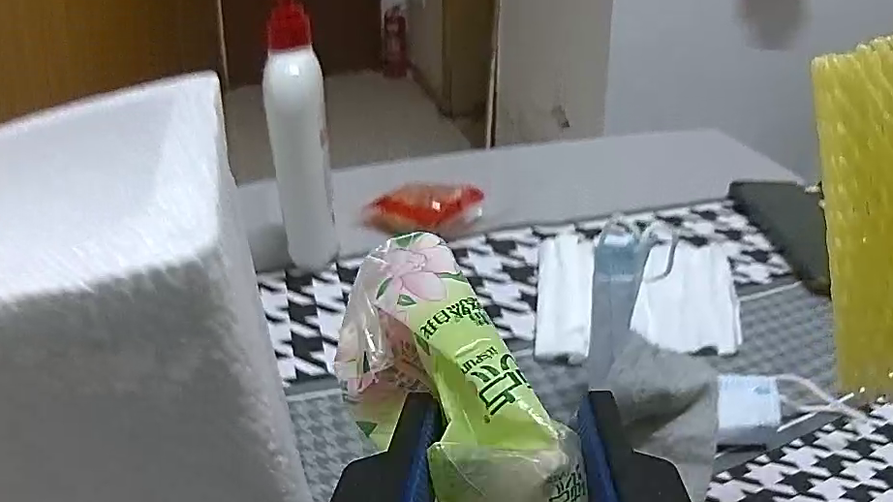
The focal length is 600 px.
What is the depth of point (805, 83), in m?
1.605
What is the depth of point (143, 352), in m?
0.106
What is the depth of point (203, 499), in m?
0.130
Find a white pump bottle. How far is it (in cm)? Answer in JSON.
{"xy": [300, 172], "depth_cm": 35.3}
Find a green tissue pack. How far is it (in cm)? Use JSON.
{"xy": [474, 385], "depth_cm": 10.9}
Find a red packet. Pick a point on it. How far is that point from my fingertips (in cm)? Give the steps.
Where the fingertips would meet: at (506, 410), depth ≈ 13.1 cm
Red packet: at (426, 205), depth ≈ 42.8 cm
Ahead = object depth − fingertip depth = 42.8 − 13.1 = 29.7 cm
Right of the fingertips ≈ -5.8 cm
Down from the fingertips ≈ -7.0 cm
Total distance = √(ahead² + right² + down²) = √(29.7² + (-5.8)² + (-7.0)²) = 31.1 cm
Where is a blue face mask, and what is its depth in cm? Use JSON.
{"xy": [749, 400], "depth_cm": 27.0}
